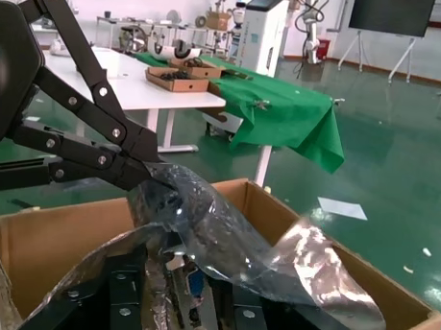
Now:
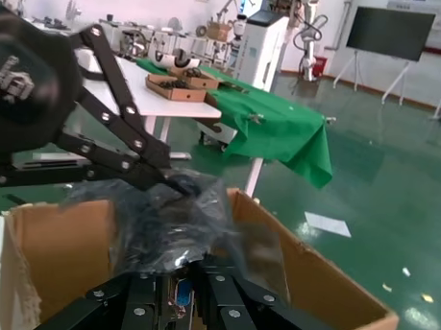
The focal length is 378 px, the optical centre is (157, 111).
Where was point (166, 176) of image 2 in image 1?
[152, 169]
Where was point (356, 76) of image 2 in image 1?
[361, 56]
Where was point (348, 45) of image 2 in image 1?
[350, 26]
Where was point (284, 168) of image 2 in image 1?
[294, 154]
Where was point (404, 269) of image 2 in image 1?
[424, 249]
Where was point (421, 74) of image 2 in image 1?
[427, 50]
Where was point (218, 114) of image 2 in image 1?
[222, 103]
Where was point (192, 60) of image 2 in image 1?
[192, 50]
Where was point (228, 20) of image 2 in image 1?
[227, 9]
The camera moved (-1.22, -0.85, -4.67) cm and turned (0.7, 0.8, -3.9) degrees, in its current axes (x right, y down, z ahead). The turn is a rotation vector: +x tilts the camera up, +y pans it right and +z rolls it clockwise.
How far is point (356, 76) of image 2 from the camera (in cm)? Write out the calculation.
Match in image 1: (361, 56)
Lens distortion: small
With the camera's turn undone = (361, 56) rotated by (-0.7, -0.8, 3.9) degrees = (357, 75)
Disparity in x = 357 − 356 = 1 px, too small to triangulate
Estimated depth ≈ 674.2 cm
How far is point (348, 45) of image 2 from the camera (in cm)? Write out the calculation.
Match in image 1: (350, 26)
Lens distortion: small
With the camera's turn undone = (350, 26) rotated by (-0.7, -0.8, 3.9) degrees = (348, 44)
Disparity in y = 44 − 45 = -1 px, too small to triangulate
Estimated depth ≈ 678.4 cm
